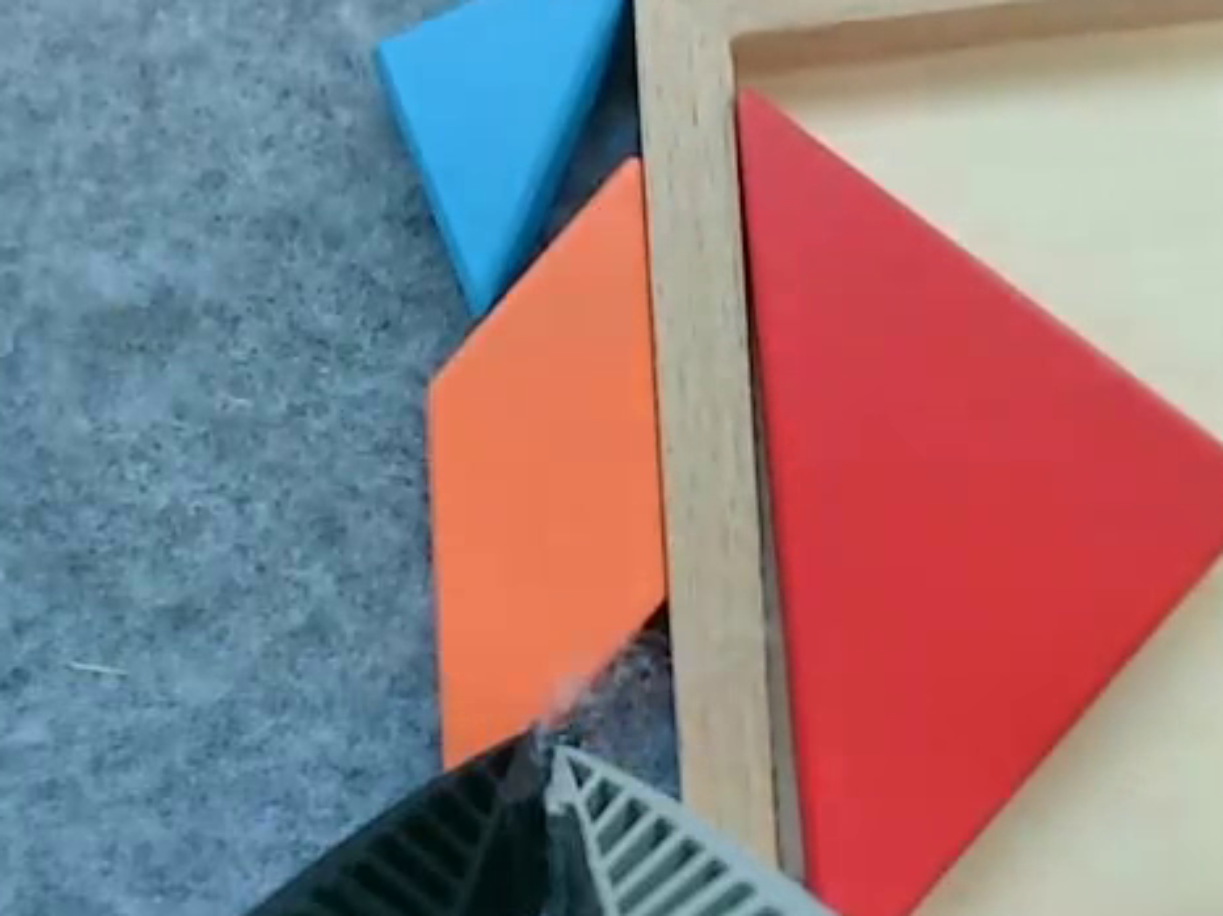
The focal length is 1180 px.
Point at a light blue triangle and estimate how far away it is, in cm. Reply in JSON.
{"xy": [515, 93], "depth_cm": 12.9}
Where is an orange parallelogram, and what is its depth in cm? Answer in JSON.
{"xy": [544, 484], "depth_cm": 12.4}
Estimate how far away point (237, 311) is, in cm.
13.8
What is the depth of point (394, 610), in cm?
13.4
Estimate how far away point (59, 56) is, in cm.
14.3
